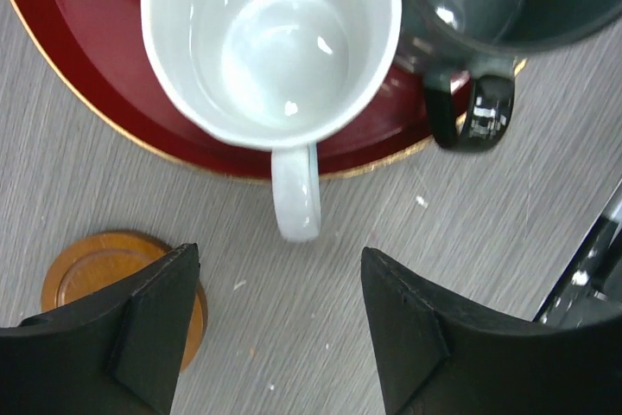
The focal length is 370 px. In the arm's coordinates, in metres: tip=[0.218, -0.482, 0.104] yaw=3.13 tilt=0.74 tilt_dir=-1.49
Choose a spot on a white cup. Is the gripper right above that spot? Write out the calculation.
White cup: at (270, 67)
Spot straight below the gripper: (291, 220)
Error right in the image ≈ -0.005 m
Error up in the image ≈ 0.076 m
Image right, in the arm's axes = (cos(yaw), sin(yaw)) = (cos(3.13), sin(3.13)) = (-1.000, 0.012)
Image up, in the arm's axes = (-sin(yaw), cos(yaw)) = (-0.012, -1.000)
Move = error right × image right + error up × image up = -0.005 × (-1.000, 0.012) + 0.076 × (-0.012, -1.000) = (0.004, -0.076) m
Target = tip + move = (0.218, -0.482) + (0.004, -0.076) = (0.222, -0.558) m
Length of the move = √(0.004² + (-0.076)²) = 0.076 m
Lined up (within 0.02 m)? 0.076 ≥ 0.02, so no
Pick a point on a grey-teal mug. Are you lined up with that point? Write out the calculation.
Grey-teal mug: at (461, 35)
Spot straight below the gripper: (291, 220)
Error right in the image ≈ 0.061 m
Error up in the image ≈ 0.079 m
Image right, in the arm's axes = (cos(yaw), sin(yaw)) = (cos(3.13), sin(3.13)) = (-1.000, 0.012)
Image up, in the arm's axes = (-sin(yaw), cos(yaw)) = (-0.012, -1.000)
Move = error right × image right + error up × image up = 0.061 × (-1.000, 0.012) + 0.079 × (-0.012, -1.000) = (-0.062, -0.078) m
Target = tip + move = (0.218, -0.482) + (-0.062, -0.078) = (0.156, -0.560) m
Length of the move = √((-0.062)² + (-0.078)²) = 0.100 m
Lined up (within 0.02 m)? 0.100 ≥ 0.02, so no
